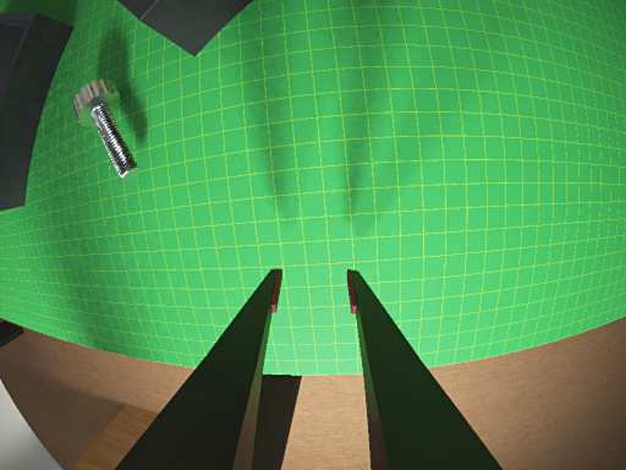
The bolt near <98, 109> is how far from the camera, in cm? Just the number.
9.7
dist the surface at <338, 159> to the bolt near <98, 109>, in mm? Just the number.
112
